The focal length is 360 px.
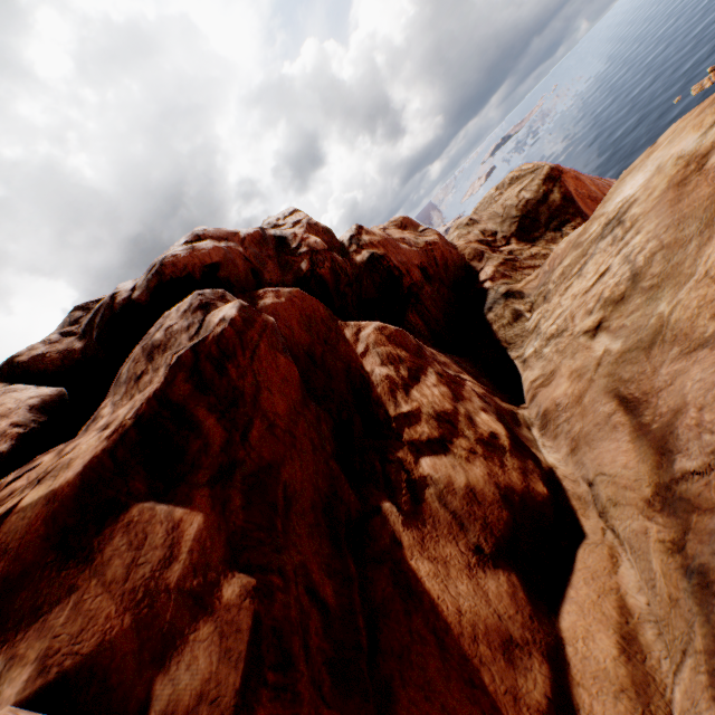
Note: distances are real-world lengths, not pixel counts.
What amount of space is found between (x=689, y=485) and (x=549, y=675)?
10.6 ft

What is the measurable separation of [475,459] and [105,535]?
6.23 meters

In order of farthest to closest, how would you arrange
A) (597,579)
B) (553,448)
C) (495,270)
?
(495,270) > (553,448) > (597,579)

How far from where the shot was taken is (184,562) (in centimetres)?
411

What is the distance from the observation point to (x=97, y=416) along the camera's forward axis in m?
6.92

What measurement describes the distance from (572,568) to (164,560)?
6280 mm

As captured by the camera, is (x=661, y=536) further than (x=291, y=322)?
No

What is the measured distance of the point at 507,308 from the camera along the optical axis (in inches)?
552

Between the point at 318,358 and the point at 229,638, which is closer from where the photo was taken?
the point at 229,638

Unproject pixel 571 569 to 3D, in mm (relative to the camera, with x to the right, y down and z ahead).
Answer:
(3614, 3576, 6039)

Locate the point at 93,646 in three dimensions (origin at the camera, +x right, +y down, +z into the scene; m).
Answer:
(-2.44, 2.66, 3.30)

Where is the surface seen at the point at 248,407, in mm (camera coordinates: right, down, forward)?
(-1998, 912, 6559)

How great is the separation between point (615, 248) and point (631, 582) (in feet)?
25.4

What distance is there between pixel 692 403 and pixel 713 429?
52 cm

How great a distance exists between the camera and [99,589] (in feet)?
12.1

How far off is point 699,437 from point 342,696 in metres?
5.80

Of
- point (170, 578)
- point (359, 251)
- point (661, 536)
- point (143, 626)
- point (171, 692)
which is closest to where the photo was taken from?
point (171, 692)

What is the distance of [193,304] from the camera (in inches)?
313

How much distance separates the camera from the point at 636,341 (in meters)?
7.37

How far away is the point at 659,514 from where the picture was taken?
207 inches

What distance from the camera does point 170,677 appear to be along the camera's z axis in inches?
131

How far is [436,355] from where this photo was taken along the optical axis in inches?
447

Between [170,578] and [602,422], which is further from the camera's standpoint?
[602,422]
